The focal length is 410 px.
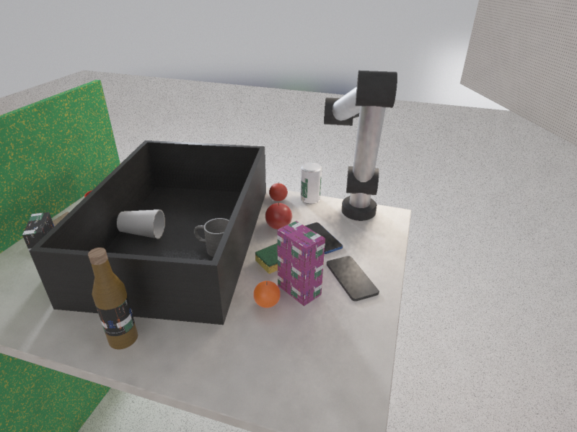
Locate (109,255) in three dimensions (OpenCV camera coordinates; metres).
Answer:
(-0.367, 0.082, 0.846)

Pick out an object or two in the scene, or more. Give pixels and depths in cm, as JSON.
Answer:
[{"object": "can", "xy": [311, 183], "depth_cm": 130.8}, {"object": "cup", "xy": [142, 222], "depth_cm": 113.5}, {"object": "bottle", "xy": [112, 302], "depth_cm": 79.0}, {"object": "phone", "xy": [352, 279], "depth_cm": 103.4}]

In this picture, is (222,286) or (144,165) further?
(144,165)

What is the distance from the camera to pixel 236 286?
101.9 centimetres

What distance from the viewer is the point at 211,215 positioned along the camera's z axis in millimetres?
1285

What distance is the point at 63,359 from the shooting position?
83.5 cm

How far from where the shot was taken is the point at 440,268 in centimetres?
248.5

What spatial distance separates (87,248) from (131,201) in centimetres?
25.5

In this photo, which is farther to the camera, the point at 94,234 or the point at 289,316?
the point at 94,234

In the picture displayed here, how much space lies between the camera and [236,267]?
3.303 ft

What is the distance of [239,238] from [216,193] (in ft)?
1.396

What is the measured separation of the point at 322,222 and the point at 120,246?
0.585 metres

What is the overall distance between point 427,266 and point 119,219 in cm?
190.6

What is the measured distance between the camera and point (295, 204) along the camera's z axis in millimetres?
1353

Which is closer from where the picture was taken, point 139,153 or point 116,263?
point 116,263

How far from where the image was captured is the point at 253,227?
1.212 m

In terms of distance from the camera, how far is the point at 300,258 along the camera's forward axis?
35.49 inches

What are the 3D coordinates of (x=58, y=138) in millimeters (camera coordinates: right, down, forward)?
(-726, -245, 1305)
